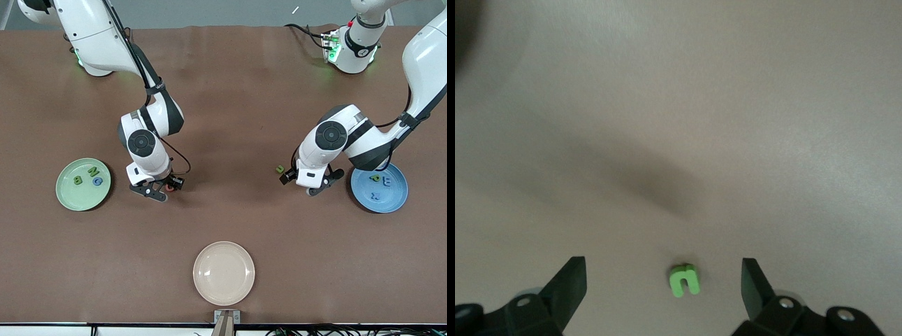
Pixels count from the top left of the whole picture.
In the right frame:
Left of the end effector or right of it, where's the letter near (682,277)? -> Right.
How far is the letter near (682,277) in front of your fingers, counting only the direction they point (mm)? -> Around 58 mm.
